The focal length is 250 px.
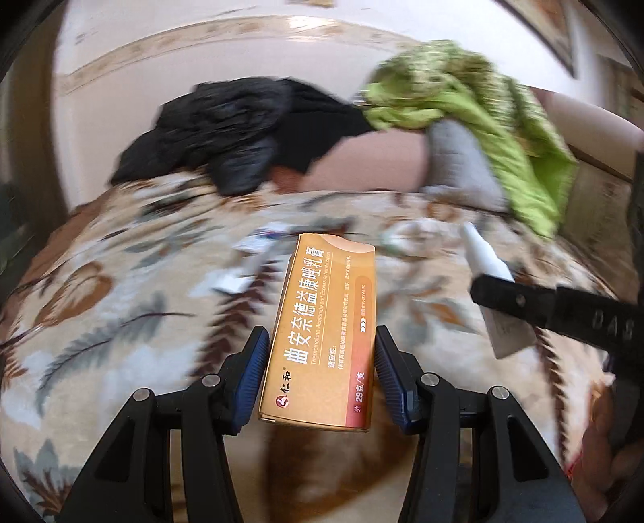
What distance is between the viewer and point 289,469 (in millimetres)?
128

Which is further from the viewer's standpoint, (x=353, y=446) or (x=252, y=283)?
(x=252, y=283)

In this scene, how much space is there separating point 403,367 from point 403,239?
27.8cm

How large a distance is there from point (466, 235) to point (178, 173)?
613 millimetres

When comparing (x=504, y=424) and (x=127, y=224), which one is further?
(x=127, y=224)

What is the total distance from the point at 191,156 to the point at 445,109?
2.439ft

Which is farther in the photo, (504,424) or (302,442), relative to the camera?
(302,442)

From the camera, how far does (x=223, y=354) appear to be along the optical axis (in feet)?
0.679

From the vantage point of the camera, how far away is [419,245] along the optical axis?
332 millimetres

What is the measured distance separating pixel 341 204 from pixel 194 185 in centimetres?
34.1

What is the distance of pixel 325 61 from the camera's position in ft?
2.159

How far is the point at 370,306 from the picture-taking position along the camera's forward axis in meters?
0.121

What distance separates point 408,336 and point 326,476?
0.531 feet

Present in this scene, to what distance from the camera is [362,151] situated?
0.613 metres

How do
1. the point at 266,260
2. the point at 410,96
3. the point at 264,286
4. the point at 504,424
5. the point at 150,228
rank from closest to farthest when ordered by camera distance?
1. the point at 504,424
2. the point at 264,286
3. the point at 266,260
4. the point at 150,228
5. the point at 410,96

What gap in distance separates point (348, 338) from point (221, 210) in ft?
1.361

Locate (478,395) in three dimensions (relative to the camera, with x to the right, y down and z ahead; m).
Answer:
(0.057, 0.046, 0.067)

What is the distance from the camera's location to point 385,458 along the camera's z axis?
0.137 metres

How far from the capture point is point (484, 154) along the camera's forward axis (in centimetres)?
56.8

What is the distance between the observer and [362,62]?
0.678 m

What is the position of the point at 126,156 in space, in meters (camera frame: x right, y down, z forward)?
(-0.568, -0.328, 0.501)

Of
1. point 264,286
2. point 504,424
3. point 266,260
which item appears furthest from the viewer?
point 266,260

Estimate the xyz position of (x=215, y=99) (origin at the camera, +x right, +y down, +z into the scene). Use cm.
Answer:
(-26.5, -42.6, 47.6)
